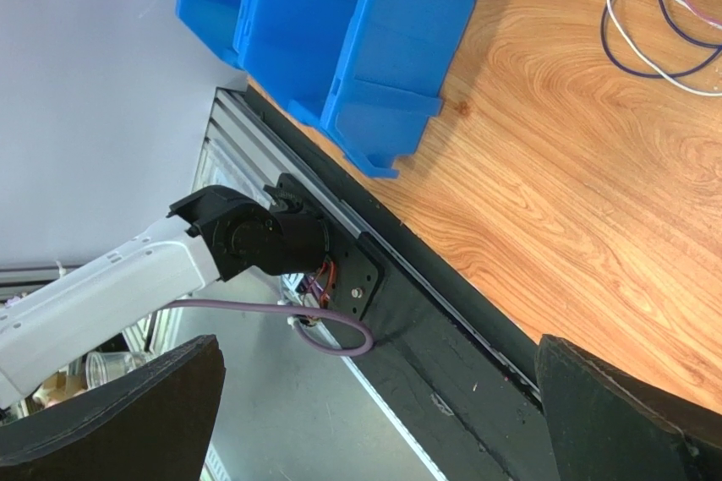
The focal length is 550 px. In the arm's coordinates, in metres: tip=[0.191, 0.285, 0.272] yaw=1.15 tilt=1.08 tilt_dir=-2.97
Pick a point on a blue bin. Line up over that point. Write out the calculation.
Blue bin: at (351, 36)
Going straight down, the gripper lands at: (696, 288)
Error right in the image: about -0.181 m
Error up in the image: about 0.169 m
Image right, in the arm's axes = (cos(yaw), sin(yaw)) = (cos(1.15), sin(1.15)) = (0.408, 0.913)
Image up, in the arm's axes = (-sin(yaw), cos(yaw)) = (-0.913, 0.408)
Move = error right * image right + error up * image up = -0.181 * (0.408, 0.913) + 0.169 * (-0.913, 0.408) = (-0.228, -0.096) m
Goal = tip + move = (0.191, 0.285) + (-0.228, -0.096) = (-0.037, 0.189) m
Distance to move = sqrt((-0.228)^2 + (-0.096)^2) = 0.247 m
Lined up before moving (within 0.02 m)? 0.247 >= 0.02, so no
